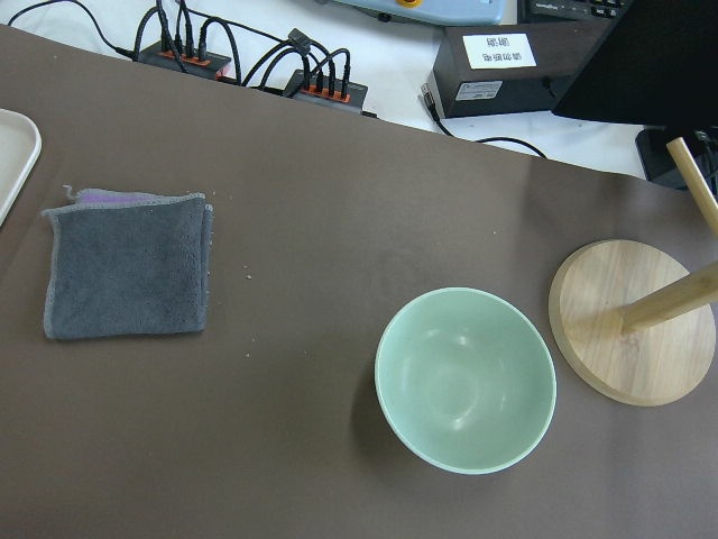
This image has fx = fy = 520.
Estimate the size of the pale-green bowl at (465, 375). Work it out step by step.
Actual span ≈ 13.4 cm
Opposite edges: (398, 313), (533, 449)
Span in the image = √((533 − 398)² + (449 − 313)²) = 192 px
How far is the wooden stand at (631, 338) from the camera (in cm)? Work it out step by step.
Actual span ≈ 14.7 cm
Opposite edges: (628, 403), (636, 243)
Span in the image = √((636 − 628)² + (403 − 243)²) = 160 px
Distance from the camera = focal length × actual span ÷ span in the image = 520 × 14.7 ÷ 160 = 47.8 cm
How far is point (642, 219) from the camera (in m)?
0.504
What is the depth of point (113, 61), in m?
0.512
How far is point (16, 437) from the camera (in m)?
0.386
